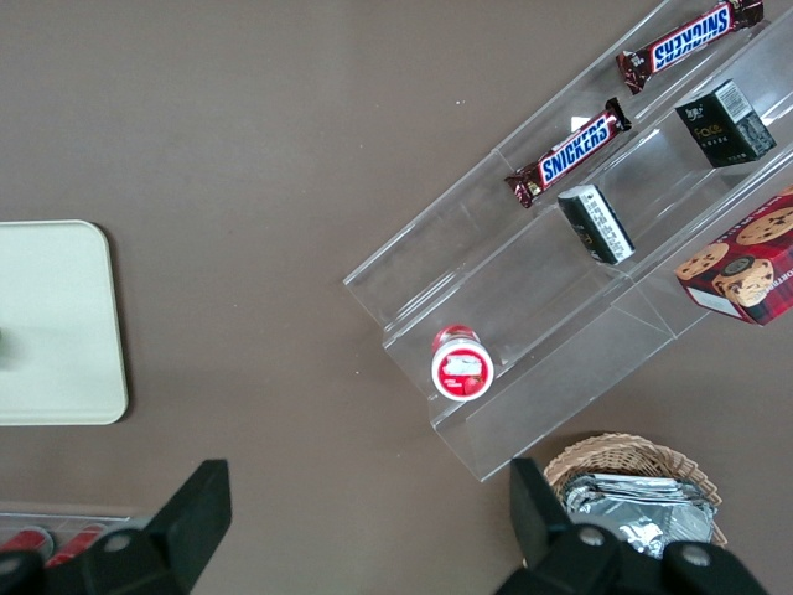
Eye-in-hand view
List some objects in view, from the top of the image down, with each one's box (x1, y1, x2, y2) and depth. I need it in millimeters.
chocolate bar: [616, 0, 763, 94], 494 mm
clear plastic shelf rack: [344, 0, 793, 480], 466 mm
small black box: [675, 79, 776, 167], 414 mm
chocolate bar: [506, 98, 632, 208], 521 mm
red cookie box: [675, 186, 793, 325], 346 mm
white plastic tray: [0, 221, 128, 425], 619 mm
white and red cup: [431, 325, 494, 402], 425 mm
wicker basket: [545, 434, 727, 547], 573 mm
silver foil package: [564, 474, 717, 558], 548 mm

